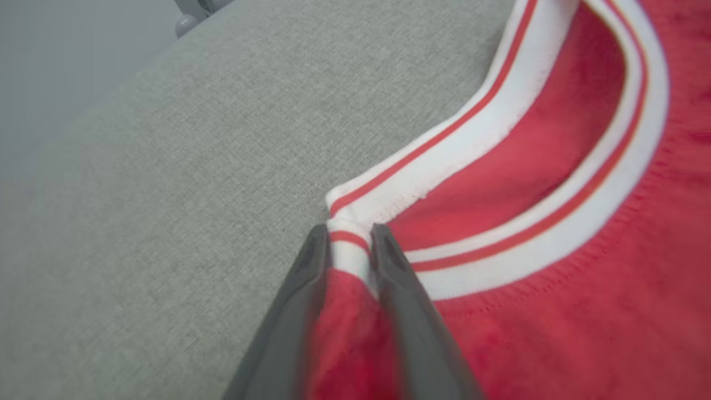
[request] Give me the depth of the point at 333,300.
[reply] The depth is 8.2 cm.
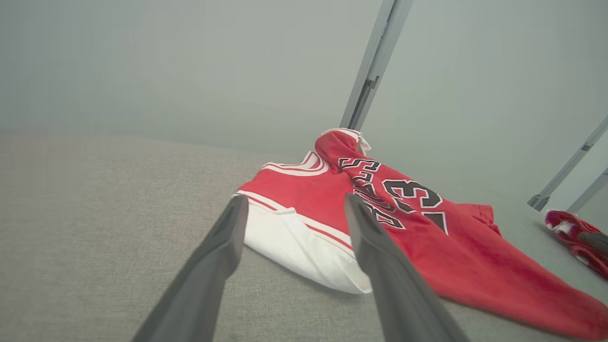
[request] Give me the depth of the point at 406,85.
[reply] The depth is 68.7 cm.
